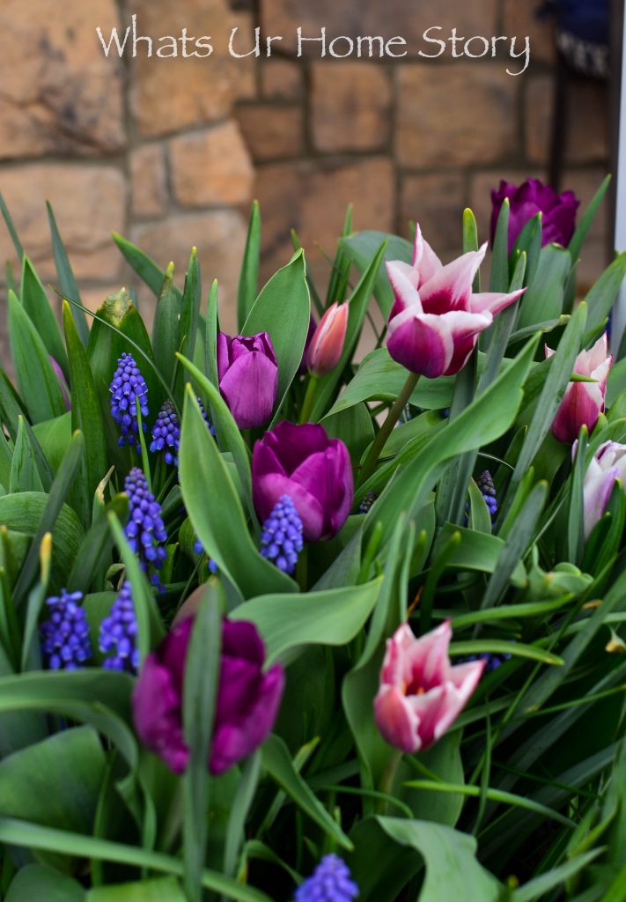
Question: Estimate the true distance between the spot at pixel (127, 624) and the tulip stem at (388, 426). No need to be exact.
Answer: The straight-line distance between the spot at pixel (127, 624) and the tulip stem at (388, 426) is 23cm.

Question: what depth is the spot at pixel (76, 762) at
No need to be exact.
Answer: The depth of the spot at pixel (76, 762) is 64cm.

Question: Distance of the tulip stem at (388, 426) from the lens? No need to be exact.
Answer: Looking through the camera, the tulip stem at (388, 426) is about 80cm away.

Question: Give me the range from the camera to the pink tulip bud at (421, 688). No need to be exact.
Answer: Measured from the camera, the pink tulip bud at (421, 688) is 64cm away.

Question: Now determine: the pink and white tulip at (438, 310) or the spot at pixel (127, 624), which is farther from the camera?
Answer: Of the pink and white tulip at (438, 310) and the spot at pixel (127, 624), the one sitting further away is the pink and white tulip at (438, 310).

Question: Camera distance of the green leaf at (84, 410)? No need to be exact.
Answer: The camera sees the green leaf at (84, 410) at a depth of 80cm.

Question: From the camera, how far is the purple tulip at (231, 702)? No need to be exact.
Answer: The range from the camera to the purple tulip at (231, 702) is 58cm.

